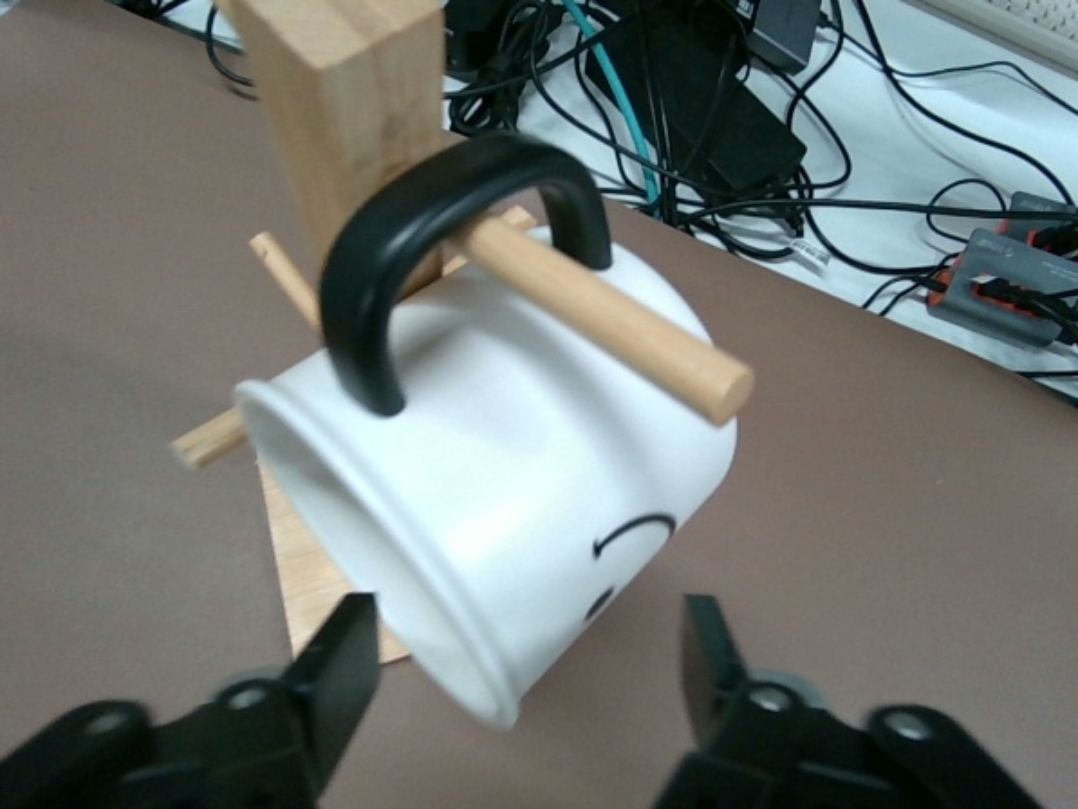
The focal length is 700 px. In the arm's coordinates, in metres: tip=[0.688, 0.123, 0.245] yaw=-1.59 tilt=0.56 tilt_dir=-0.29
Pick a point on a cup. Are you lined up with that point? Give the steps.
Cup: at (497, 501)
Where the gripper would land: (528, 647)
Error right in the image ≈ -0.010 m
Error up in the image ≈ 0.021 m
Image right, in the arm's axes = (cos(yaw), sin(yaw)) = (cos(-1.59), sin(-1.59)) = (-0.019, -1.000)
Image up, in the arm's axes = (-sin(yaw), cos(yaw)) = (1.000, -0.019)
Move = error right × image right + error up × image up = -0.010 × (-0.019, -1.000) + 0.021 × (1.000, -0.019) = (0.021, 0.010) m
Goal = tip + move = (0.688, 0.123) + (0.021, 0.010) = (0.709, 0.133) m
Length of the move = √(0.021² + 0.010²) = 0.023 m
Lined up (within 0.02 m)? 0.023 ≥ 0.02, so no
